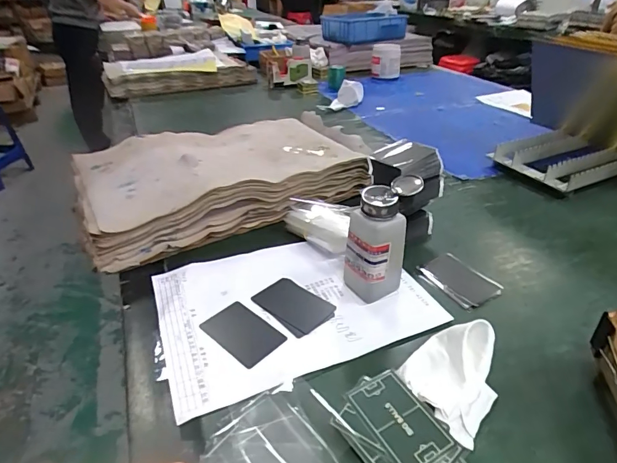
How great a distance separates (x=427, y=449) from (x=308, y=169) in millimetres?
410

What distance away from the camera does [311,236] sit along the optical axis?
572mm

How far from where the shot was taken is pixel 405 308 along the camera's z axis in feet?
1.551

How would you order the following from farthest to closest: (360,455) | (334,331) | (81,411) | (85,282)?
(85,282) > (81,411) > (334,331) > (360,455)

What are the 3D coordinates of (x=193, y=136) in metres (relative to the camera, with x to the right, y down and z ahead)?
(-0.206, -0.172, 0.749)

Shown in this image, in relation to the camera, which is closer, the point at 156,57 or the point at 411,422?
the point at 411,422

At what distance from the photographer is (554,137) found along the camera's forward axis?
81.2 centimetres

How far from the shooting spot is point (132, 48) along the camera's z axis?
141.3cm

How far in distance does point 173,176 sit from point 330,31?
126.2 cm

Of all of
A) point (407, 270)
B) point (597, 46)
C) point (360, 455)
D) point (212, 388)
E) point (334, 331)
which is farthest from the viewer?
point (597, 46)

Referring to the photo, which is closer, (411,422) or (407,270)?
(411,422)

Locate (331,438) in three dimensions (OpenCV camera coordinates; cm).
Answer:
(1.9, 16.8, 34.3)

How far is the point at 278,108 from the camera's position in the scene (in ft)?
4.098

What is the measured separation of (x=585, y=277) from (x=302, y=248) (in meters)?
0.369

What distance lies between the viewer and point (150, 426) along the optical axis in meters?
0.374

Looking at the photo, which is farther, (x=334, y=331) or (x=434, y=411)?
(x=334, y=331)

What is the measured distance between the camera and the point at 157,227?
539 mm

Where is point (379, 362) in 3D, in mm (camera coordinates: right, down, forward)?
(69, 127, 403)

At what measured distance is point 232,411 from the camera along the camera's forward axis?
370 millimetres

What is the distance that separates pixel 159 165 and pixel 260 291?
0.270 m

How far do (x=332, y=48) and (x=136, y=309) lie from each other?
133.4cm

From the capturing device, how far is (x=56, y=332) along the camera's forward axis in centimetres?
149.5

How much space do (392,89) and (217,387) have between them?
3.919 ft
